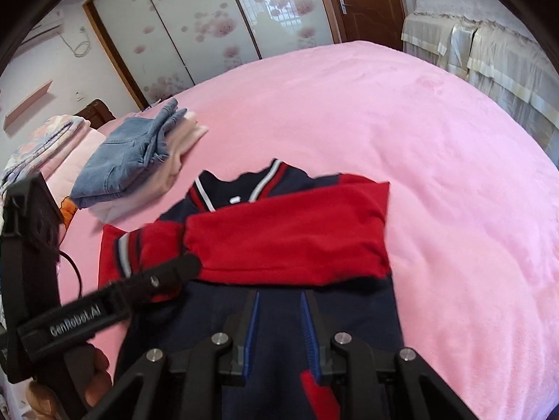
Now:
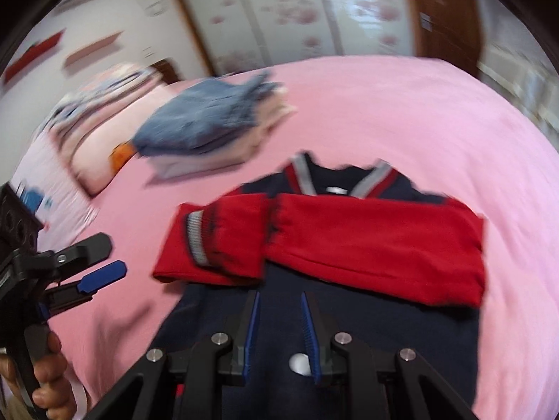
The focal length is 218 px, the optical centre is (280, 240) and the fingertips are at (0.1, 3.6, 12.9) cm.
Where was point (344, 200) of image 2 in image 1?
[238, 207]
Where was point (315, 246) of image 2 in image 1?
[217, 256]
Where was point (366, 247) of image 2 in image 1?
[257, 246]
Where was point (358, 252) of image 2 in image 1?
[253, 252]
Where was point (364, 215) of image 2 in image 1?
[256, 217]
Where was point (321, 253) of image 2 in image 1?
[222, 261]
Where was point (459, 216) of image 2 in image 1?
[352, 191]
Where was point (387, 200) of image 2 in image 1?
[276, 196]
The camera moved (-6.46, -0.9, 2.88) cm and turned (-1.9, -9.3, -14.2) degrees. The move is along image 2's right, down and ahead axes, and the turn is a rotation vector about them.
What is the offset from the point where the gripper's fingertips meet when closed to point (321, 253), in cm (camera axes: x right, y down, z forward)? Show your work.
In image 1: (222, 261)
Lens distortion: small
Corrected for the turn = (222, 261) rotated by (1.9, 9.3, 14.2) degrees = (256, 243)
Parallax in x = 256 − 321 = -65 px
Pixels from centre = 256 − 280 = -24 px
Depth = (focal length × move right − pixels from centre × move ahead) ÷ parallax = (218 × (-6.46) − (-24) × 2.88) ÷ (-65) = (-1408.28 − (-69.12)) ÷ (-65) = -1339.16 ÷ (-65) = 20.6 cm
Right of the camera = (x − centre x) × depth ÷ focal length = (321 − 280) × 20.6 ÷ 218 = 3.9 cm
Down from the camera = (y − centre y) × depth ÷ focal length = (253 − 240) × 20.6 ÷ 218 = 1.2 cm
Offset = (right, down, depth) − fingertips = (3.9, 1.2, 20.6) − (0.1, 3.6, 12.9) = (3.8, -2.4, 7.7) cm
Would the fingertips close on that exact spot? no
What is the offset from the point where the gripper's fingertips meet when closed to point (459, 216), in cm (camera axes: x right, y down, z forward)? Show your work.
In image 1: (352, 191)
Lens distortion: too large to triangulate
Estimated depth ≈ 17.0 cm
Right of the camera ≈ 18.8 cm
Down from the camera ≈ -2.5 cm
Offset = (right, down, depth) − fingertips = (18.8, -2.5, 17.0) − (0.1, 3.6, 12.9) = (18.7, -6.1, 4.1) cm
Would the fingertips close on that exact spot? no
